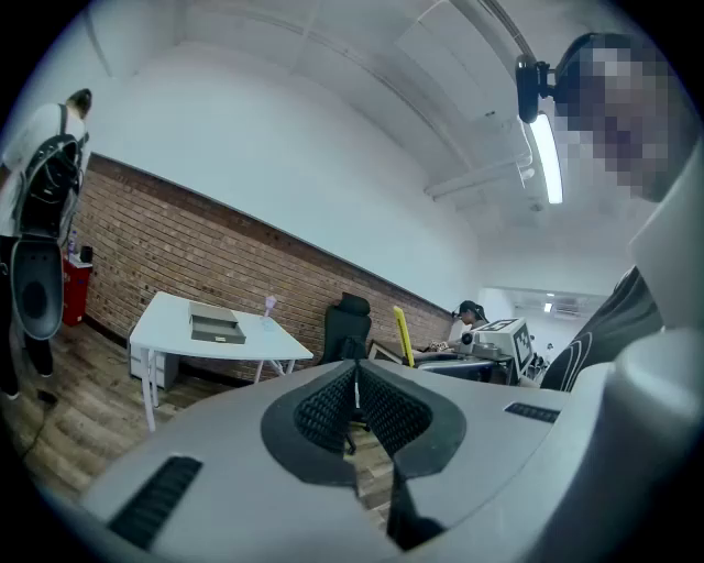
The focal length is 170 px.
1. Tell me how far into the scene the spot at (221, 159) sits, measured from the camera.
Depth: 86.3 centimetres.
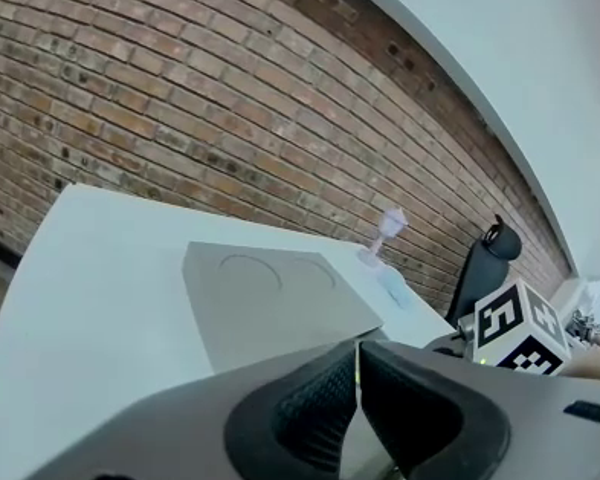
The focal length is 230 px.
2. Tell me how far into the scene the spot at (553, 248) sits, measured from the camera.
Depth: 120.2 centimetres.
